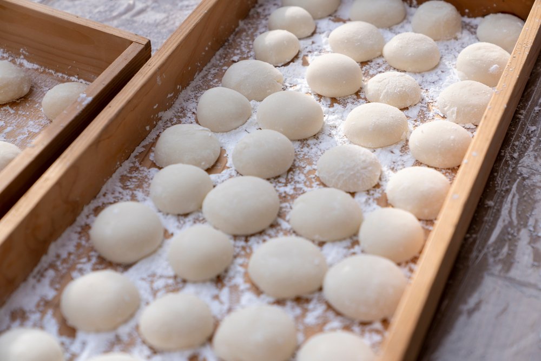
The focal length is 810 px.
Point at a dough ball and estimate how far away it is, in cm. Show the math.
Location: (364, 288)
Endpoints: (323, 287), (405, 287)
Size in the image = 405 − 323 = 82 px
True size ≈ 6.1 cm
Distance = focal length × true size ÷ size in the image = 810 × 6.1 ÷ 82 = 60.3 cm
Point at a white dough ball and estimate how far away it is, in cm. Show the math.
Location: (99, 301)
Endpoints: (60, 309), (138, 293)
Size in the image = √((138 − 60)² + (309 − 293)²) = 80 px
True size ≈ 5.9 cm
Distance = focal length × true size ÷ size in the image = 810 × 5.9 ÷ 80 = 59.7 cm
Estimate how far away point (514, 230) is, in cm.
68.7
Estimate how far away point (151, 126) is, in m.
0.745
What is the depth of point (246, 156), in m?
0.698
